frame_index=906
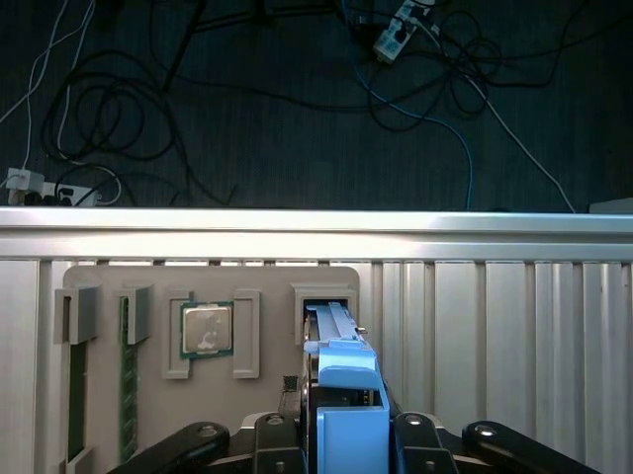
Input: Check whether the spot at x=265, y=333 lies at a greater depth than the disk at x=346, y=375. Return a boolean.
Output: True
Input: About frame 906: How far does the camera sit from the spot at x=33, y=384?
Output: 273 mm
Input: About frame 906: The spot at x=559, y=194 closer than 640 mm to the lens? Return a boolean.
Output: False
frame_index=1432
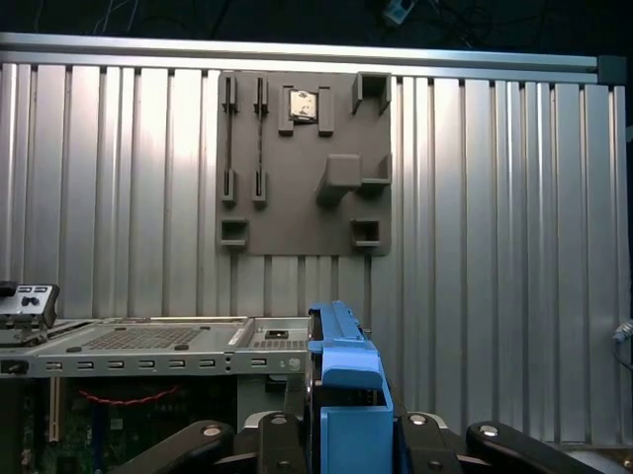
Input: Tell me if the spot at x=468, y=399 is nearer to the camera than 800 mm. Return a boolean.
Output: True
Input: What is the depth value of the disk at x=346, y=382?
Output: 114 mm
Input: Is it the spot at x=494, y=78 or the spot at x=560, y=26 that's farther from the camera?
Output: The spot at x=560, y=26
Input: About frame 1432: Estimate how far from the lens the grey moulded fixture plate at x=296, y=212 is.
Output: 461 mm
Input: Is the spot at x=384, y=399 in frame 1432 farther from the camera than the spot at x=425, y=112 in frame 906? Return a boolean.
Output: False
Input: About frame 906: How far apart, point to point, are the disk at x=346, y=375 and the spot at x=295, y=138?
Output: 1070 mm
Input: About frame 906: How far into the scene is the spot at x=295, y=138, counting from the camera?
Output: 1131 mm
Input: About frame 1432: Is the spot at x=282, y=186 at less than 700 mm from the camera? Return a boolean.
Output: True
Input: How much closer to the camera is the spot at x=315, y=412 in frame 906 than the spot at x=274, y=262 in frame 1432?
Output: 347 mm
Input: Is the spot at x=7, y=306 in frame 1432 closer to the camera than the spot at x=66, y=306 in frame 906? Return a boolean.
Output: False
